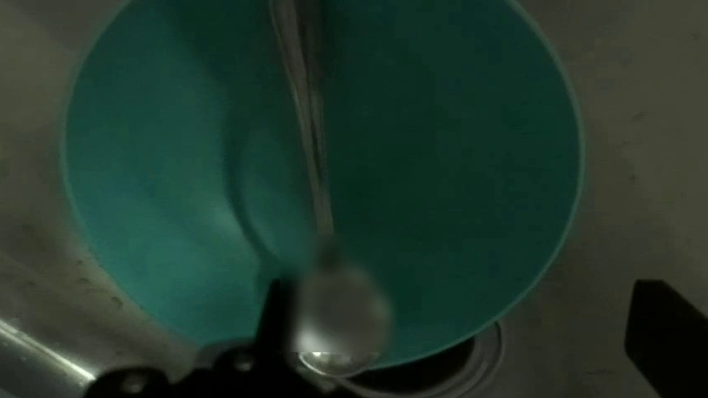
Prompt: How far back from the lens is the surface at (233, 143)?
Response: roughly 264 millimetres

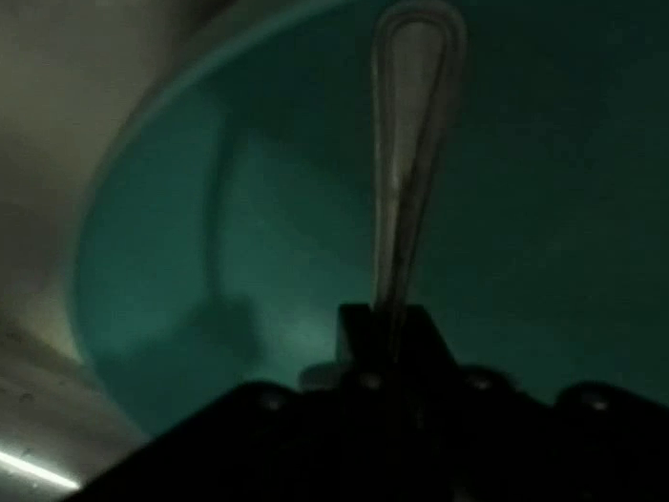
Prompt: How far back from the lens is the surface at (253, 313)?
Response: roughly 212 millimetres

